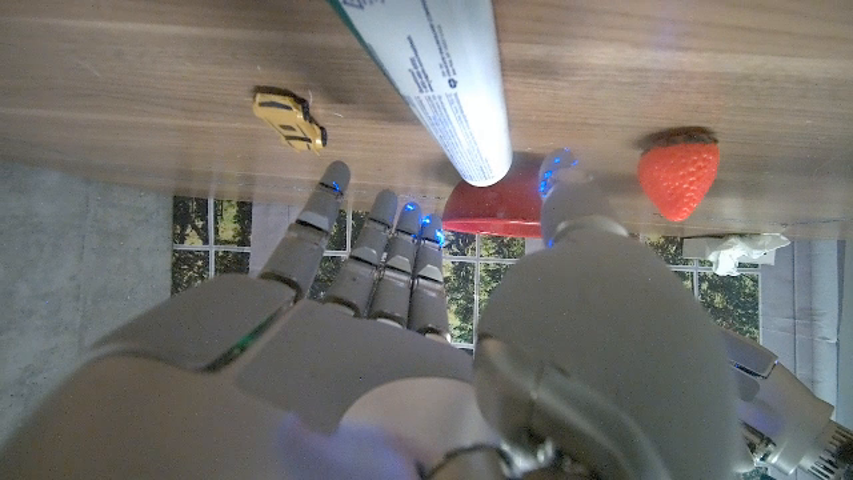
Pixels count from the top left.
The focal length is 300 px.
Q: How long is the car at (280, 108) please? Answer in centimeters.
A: about 5.6 cm
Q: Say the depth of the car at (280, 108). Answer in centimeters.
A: about 18.2 cm
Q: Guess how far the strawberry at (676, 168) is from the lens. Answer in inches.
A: about 7.2 in
